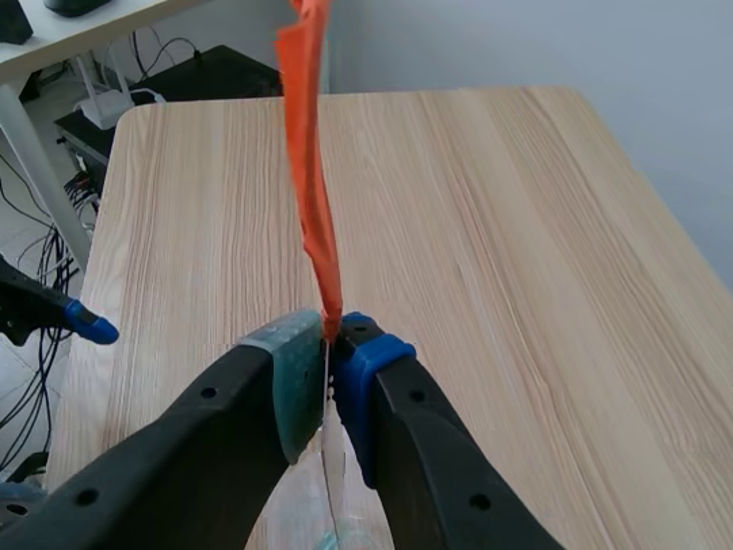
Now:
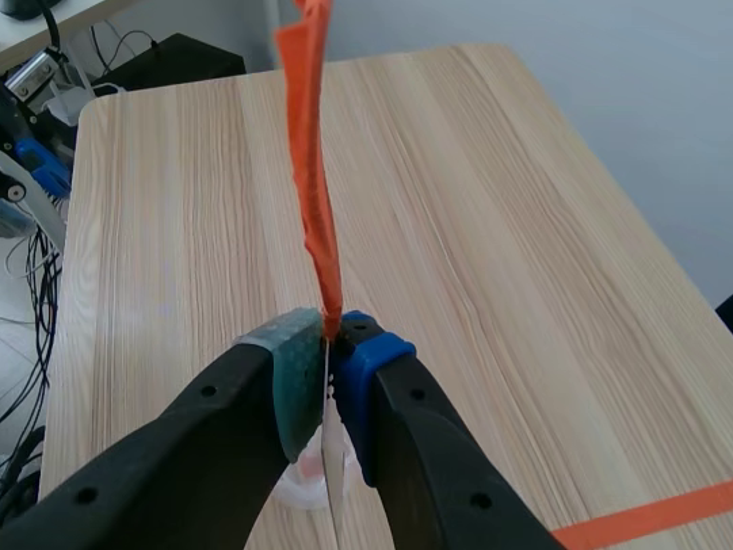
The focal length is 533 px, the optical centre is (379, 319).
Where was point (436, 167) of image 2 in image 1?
[504, 217]
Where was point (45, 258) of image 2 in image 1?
[59, 262]
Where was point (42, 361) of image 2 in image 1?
[44, 371]
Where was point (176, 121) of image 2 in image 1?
[221, 139]
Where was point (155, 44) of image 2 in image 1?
[197, 53]
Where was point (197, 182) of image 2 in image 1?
[239, 208]
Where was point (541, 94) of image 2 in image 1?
[617, 147]
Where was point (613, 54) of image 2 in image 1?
[682, 111]
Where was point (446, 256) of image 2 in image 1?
[515, 321]
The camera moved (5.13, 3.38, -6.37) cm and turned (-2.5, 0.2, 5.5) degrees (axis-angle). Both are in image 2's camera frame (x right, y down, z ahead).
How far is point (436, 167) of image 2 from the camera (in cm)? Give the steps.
In image 1: (504, 217)
Lens distortion: small
Corrected for the turn = (504, 217) rotated by (2.5, -0.2, -5.5) degrees = (492, 181)
Disparity in x = 492 − 436 = 56 px
Pixels from centre = 492 − 379 = 113 px
Depth = (focal length × move right − pixels from centre × move ahead) ÷ disparity = (533 × 5.13 − 113 × (-6.37)) ÷ 56 = (2734.29 − (-719.81)) ÷ 56 = 3454.1 ÷ 56 = 61.7 cm
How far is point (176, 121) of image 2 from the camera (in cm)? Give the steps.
In image 1: (221, 139)
Lens distortion: small
Corrected for the turn = (221, 139) rotated by (2.5, -0.2, -5.5) degrees = (199, 129)
Disparity in x = 199 − 176 = 23 px
Pixels from centre = 199 − 379 = -180 px
Depth = (focal length × move right − pixels from centre × move ahead) ÷ disparity = (533 × 5.13 − (-180) × (-6.37)) ÷ 23 = (2734.29 − 1146.6) ÷ 23 = 1587.69 ÷ 23 = 69.0 cm
